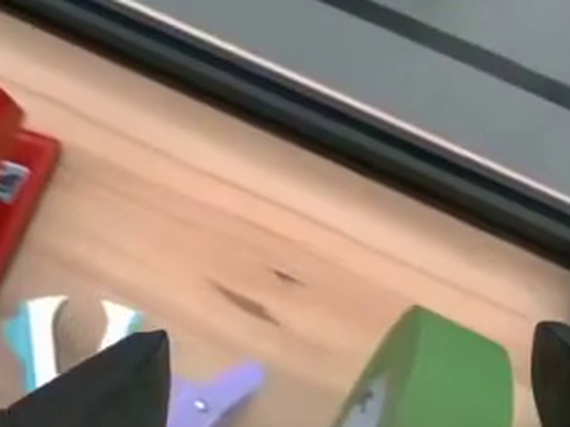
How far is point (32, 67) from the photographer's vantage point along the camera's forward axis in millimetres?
320

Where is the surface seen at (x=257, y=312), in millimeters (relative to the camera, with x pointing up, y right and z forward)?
(-41, -11, 273)

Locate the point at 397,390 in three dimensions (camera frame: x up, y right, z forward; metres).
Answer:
(-0.041, 0.026, 0.154)

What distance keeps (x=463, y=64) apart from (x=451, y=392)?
1.503 meters

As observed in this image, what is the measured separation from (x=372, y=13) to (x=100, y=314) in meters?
1.456

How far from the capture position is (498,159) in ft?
4.665

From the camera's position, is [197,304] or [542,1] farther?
[542,1]

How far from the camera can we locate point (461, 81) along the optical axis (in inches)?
59.98

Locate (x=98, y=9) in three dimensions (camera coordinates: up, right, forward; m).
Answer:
(0.098, -0.090, 0.326)

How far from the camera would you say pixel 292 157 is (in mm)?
314

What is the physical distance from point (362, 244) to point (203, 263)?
0.071 m

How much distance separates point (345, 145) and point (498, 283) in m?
0.093

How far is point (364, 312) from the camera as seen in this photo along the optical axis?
0.280 meters

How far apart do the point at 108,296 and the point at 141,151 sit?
7.1cm

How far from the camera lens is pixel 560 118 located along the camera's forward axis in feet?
4.955

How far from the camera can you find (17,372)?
248 mm

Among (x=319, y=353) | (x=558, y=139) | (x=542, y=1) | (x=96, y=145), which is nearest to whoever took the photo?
(x=319, y=353)

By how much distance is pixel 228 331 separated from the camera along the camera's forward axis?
0.268 metres

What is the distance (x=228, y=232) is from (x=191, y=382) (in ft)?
0.223

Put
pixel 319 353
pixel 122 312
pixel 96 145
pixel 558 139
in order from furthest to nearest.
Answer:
1. pixel 558 139
2. pixel 96 145
3. pixel 319 353
4. pixel 122 312

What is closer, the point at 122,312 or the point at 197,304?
the point at 122,312

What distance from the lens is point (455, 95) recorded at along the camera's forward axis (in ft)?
4.921

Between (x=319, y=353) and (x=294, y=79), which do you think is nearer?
(x=319, y=353)
